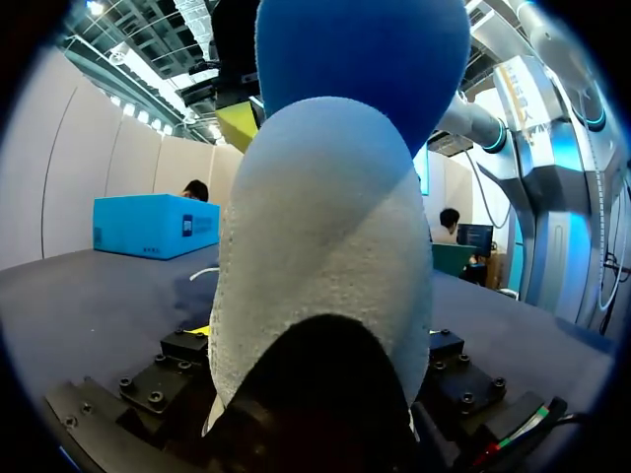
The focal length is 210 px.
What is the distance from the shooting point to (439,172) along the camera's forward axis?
212.1cm

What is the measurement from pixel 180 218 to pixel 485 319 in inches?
23.48

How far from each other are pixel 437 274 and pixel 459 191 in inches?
102.93

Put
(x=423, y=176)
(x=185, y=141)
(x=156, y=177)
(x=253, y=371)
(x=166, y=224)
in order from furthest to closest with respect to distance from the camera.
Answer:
(x=185, y=141)
(x=156, y=177)
(x=423, y=176)
(x=166, y=224)
(x=253, y=371)

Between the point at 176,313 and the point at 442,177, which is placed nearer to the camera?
the point at 176,313

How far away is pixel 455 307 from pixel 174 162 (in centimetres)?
284.5

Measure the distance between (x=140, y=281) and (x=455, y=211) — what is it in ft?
7.922

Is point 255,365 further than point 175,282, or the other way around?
point 175,282

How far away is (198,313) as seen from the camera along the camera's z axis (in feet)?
0.580

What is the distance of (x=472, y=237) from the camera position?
6.387ft

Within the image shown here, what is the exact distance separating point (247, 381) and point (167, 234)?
44.2 centimetres

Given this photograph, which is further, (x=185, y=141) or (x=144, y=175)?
(x=185, y=141)

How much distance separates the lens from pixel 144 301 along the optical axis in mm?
170

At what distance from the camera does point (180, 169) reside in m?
2.113

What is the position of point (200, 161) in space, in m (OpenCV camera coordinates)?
(-1.458, -1.035, 2.268)

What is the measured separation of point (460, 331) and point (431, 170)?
2.463m

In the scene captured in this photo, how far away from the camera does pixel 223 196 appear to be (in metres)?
2.432

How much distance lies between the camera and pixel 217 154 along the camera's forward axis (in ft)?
7.786

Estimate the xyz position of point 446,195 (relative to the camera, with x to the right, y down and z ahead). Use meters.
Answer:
(1.647, -0.568, 2.175)

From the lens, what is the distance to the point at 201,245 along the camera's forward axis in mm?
558

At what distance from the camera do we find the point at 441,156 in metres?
2.124

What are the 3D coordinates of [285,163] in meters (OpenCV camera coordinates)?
(-0.007, -0.019, 0.048)

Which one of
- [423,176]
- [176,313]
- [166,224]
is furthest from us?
[423,176]
